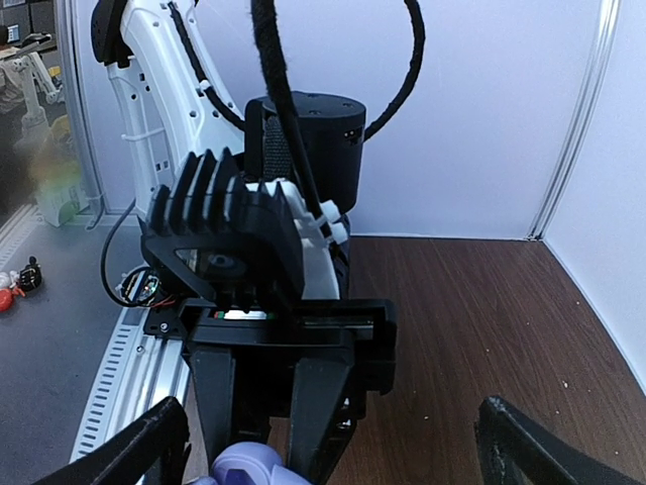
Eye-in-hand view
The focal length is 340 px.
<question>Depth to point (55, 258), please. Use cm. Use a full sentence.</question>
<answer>Point (55, 258) sits 50.7 cm from the camera.</answer>
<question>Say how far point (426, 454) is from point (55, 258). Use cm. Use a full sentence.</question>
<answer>The straight-line distance between point (426, 454) and point (55, 258) is 68.8 cm.</answer>
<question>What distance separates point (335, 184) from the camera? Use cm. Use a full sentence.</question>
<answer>Point (335, 184) lies at roughly 17.7 cm from the camera.</answer>
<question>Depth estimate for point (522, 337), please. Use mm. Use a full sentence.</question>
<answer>Point (522, 337) has a depth from the camera of 468 mm.</answer>
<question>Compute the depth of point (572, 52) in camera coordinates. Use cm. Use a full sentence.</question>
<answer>In this image, the depth of point (572, 52) is roughly 49.6 cm.</answer>
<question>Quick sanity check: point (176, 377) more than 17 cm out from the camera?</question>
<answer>Yep</answer>
